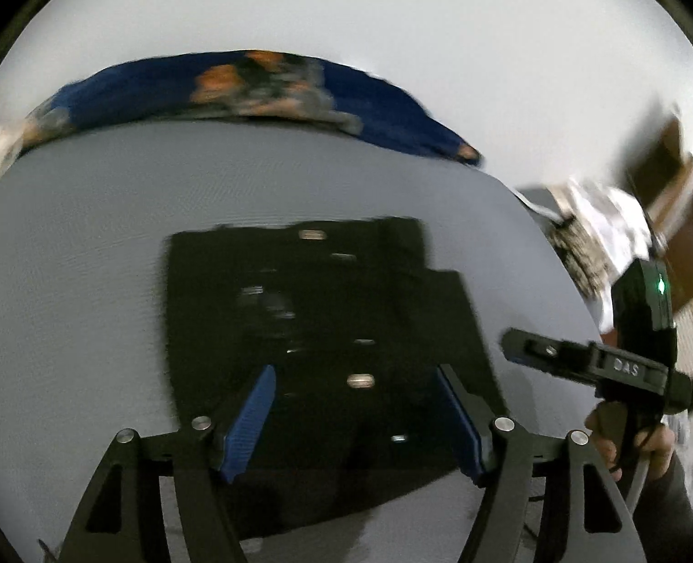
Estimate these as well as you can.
[INFO] the black pants @ 314,313-the spot at pixel 486,196 closer to camera: The black pants @ 314,313
[INFO] the spot at pixel 451,281 depth estimate: 30.9 centimeters
[INFO] greater camera distance (the spot at pixel 466,304, the spot at pixel 352,438): The spot at pixel 466,304
[INFO] the spot at pixel 446,245 depth estimate: 36.4 centimeters
[INFO] distance camera to the spot at pixel 209,403: 15.5 centimeters
[INFO] the spot at pixel 348,528 camera distance: 13.1 centimeters
[INFO] the spot at pixel 451,281 to the black pants @ 314,313 straight line: 17.6 centimeters
